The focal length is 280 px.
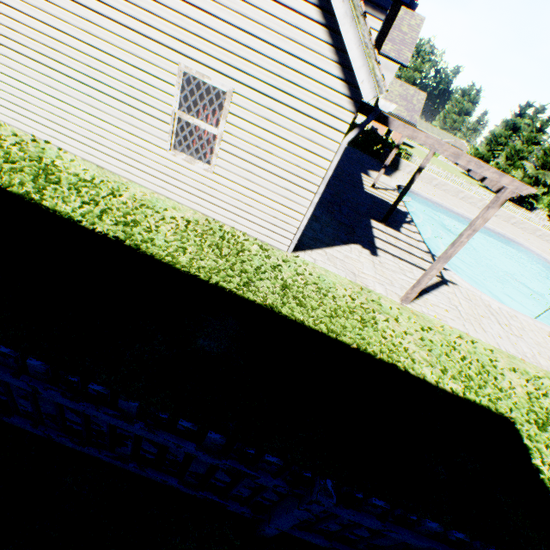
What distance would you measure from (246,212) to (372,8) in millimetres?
4401

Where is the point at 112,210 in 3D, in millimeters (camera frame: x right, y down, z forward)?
(-3003, -1196, 5070)

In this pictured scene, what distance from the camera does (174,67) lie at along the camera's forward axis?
189 inches

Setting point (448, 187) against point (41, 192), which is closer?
point (41, 192)

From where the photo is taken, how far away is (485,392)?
530 cm

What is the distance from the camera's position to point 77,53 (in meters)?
5.00

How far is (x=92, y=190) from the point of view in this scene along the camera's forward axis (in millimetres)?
5387

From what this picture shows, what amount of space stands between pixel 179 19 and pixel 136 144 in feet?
7.66

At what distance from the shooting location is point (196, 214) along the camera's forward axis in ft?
20.3

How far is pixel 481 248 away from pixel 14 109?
994 inches

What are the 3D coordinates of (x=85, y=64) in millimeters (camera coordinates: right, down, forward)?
(-3499, -3880, 5078)

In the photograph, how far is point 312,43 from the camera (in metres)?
4.26

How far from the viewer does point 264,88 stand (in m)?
4.71

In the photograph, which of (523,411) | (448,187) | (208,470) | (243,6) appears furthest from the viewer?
(448,187)

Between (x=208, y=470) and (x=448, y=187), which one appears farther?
(x=448, y=187)

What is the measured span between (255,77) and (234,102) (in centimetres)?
55

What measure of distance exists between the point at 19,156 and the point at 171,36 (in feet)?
11.9

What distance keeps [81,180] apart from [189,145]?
2262mm

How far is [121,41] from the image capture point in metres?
4.76

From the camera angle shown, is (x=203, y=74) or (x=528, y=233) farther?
(x=528, y=233)

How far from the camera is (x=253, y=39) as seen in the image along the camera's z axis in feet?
14.4

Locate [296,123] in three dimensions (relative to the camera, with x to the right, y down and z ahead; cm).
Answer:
(39, -270, 490)

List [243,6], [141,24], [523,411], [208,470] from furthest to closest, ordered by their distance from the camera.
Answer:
[523,411] → [141,24] → [243,6] → [208,470]
